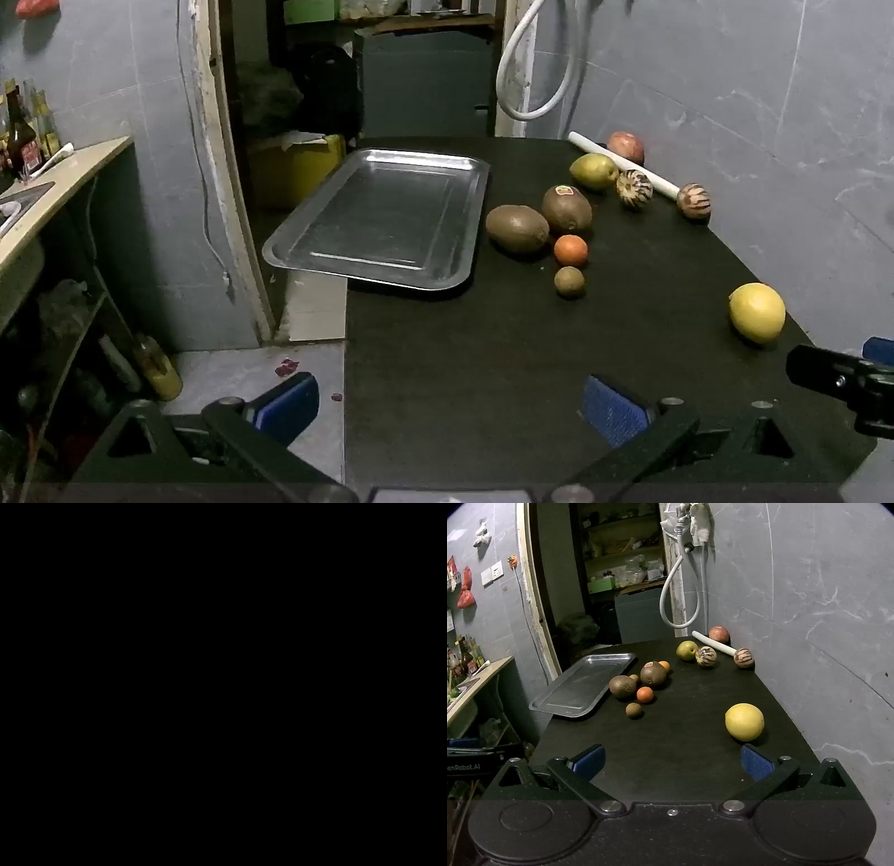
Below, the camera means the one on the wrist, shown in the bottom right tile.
point (568, 608) camera depth: 1865 mm
point (727, 564) camera depth: 511 mm
the empty steel tray at pixel (581, 685) camera depth: 520 mm
the red apple at pixel (719, 634) camera depth: 619 mm
the yellow lemon at pixel (744, 722) camera depth: 278 mm
the green pear at pixel (687, 650) camera depth: 526 mm
the white hose at pixel (663, 600) z-depth: 773 mm
point-to-point distance the red apple at pixel (719, 634)–the yellow lemon at pixel (744, 722): 414 mm
